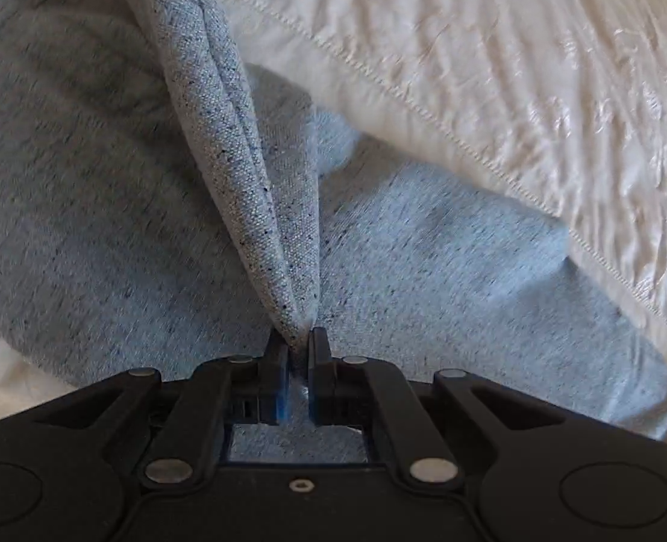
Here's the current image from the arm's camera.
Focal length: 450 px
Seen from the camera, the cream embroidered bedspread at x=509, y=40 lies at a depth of 37 centimeters.
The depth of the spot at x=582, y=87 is 39 centimeters.
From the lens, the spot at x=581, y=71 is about 40 centimeters away.
